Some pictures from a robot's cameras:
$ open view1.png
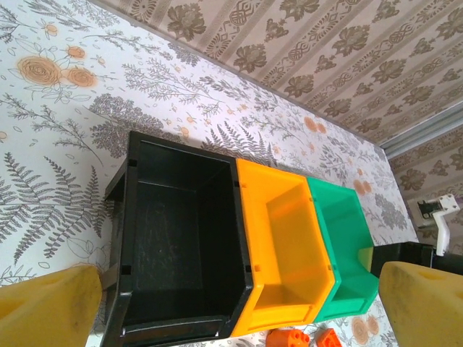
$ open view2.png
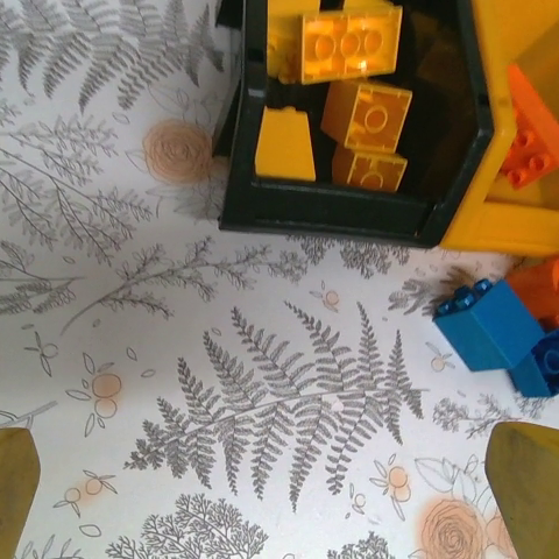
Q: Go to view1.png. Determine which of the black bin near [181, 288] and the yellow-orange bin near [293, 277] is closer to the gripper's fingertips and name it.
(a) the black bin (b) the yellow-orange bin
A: a
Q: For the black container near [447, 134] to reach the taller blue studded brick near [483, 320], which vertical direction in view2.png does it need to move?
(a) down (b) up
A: a
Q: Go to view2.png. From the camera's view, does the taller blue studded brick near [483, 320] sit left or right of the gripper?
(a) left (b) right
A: b
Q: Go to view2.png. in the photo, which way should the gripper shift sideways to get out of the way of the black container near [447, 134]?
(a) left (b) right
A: a
